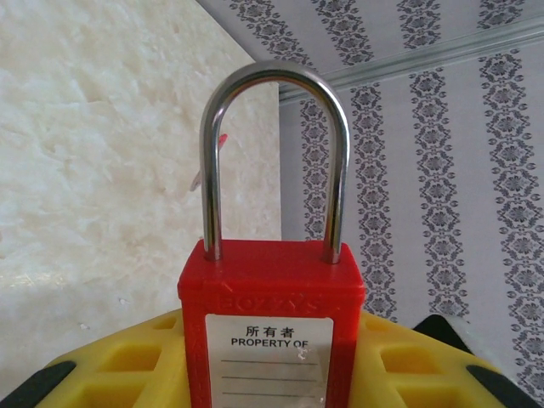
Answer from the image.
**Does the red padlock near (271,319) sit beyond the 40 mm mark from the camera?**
yes

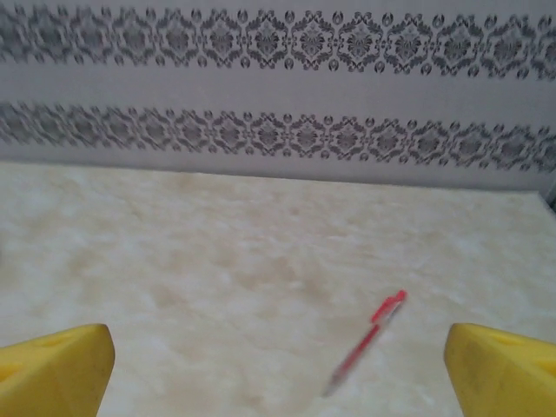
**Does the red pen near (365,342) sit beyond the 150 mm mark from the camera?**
yes

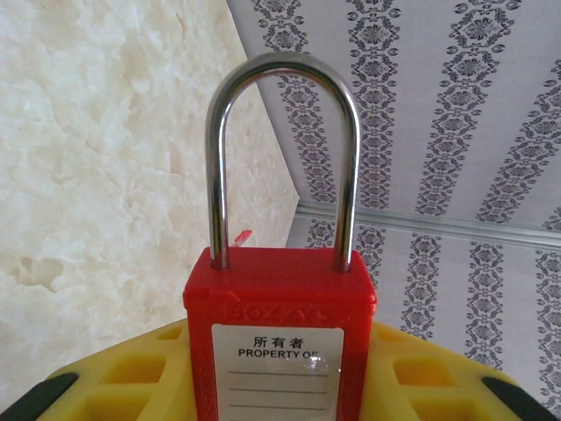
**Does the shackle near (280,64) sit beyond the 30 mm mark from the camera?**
yes

